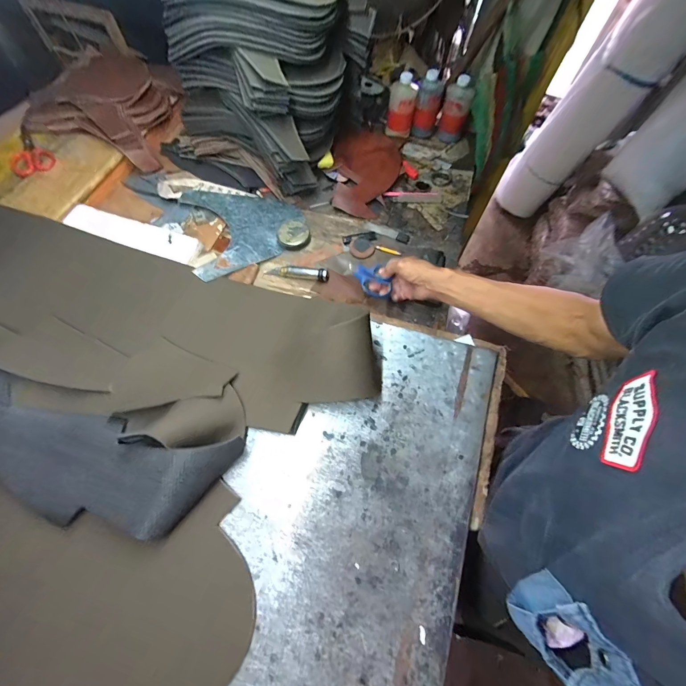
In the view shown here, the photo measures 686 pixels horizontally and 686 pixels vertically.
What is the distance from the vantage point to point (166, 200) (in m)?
0.807

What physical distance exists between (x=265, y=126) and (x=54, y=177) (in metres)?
0.536

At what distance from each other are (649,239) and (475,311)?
1.305m

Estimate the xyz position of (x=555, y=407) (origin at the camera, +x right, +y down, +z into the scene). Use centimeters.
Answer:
(91.8, 28.0, 139.7)

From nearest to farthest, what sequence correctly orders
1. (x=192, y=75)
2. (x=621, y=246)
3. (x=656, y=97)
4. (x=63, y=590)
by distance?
(x=63, y=590), (x=192, y=75), (x=621, y=246), (x=656, y=97)

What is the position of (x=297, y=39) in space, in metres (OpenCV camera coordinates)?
(-0.085, -0.573, 0.609)

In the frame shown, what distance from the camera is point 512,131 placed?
3.289 ft

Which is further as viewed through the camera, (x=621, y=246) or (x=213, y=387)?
(x=621, y=246)

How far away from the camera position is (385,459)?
53.3 centimetres

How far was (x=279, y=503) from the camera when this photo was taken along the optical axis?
507 millimetres

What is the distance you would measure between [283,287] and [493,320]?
43.7cm

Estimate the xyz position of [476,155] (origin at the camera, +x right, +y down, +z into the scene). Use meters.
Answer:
(0.378, -0.529, 0.912)

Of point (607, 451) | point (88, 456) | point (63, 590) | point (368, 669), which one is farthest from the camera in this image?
point (63, 590)

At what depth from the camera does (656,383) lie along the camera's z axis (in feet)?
0.827

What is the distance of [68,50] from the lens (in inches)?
41.20

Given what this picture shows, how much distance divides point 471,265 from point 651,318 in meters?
1.636

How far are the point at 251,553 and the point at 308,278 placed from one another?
1.692ft

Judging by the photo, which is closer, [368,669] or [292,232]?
[368,669]

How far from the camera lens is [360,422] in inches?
21.98

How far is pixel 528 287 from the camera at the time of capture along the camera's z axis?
19.46 inches

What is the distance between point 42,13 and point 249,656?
1.687m

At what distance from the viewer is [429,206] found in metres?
0.849
